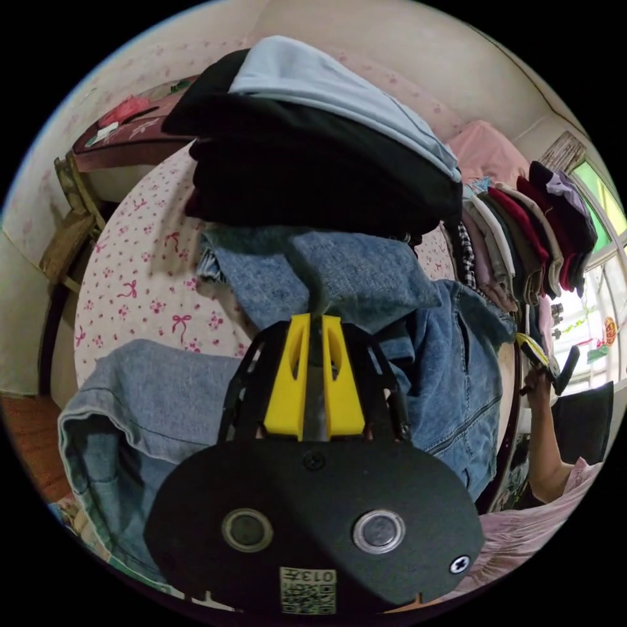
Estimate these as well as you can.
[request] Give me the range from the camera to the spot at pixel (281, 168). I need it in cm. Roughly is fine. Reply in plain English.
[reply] In camera coordinates, the spot at pixel (281, 168) has a depth of 14 cm.
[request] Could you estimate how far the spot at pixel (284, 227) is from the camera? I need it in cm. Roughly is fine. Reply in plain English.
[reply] The spot at pixel (284, 227) has a depth from the camera of 20 cm.
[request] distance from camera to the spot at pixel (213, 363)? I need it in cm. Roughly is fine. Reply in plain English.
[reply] The range from the camera to the spot at pixel (213, 363) is 17 cm.
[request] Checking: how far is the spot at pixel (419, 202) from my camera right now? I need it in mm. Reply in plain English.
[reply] Seen from the camera, the spot at pixel (419, 202) lies at a depth of 175 mm.
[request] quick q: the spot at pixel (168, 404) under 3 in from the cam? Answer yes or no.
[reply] no
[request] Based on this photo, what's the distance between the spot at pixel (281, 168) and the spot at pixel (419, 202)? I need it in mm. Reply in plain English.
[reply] The spot at pixel (419, 202) lies at a distance from the spot at pixel (281, 168) of about 162 mm.
